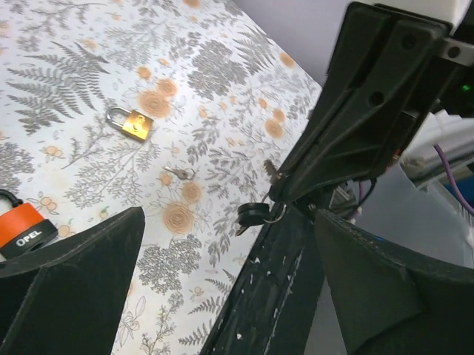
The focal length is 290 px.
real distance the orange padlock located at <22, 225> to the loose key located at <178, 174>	18.3cm
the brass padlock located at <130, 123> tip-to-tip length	6.1cm
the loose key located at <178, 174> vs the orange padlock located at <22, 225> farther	the loose key
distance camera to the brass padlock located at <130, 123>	37.8cm
